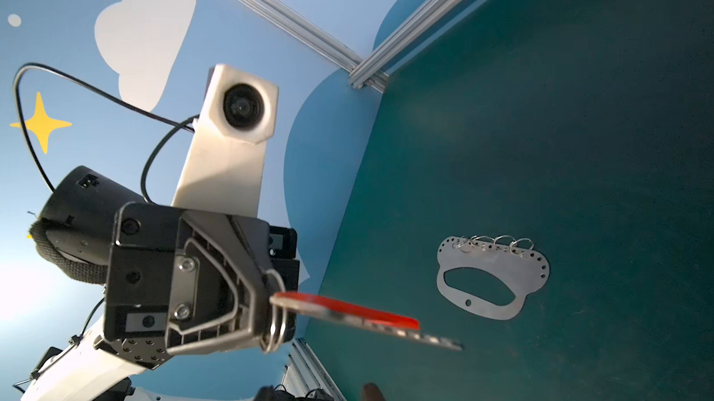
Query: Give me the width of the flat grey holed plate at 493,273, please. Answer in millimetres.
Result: 92 millimetres wide.
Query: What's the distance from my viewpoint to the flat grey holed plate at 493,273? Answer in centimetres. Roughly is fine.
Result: The camera is 35 centimetres from the flat grey holed plate at 493,273.
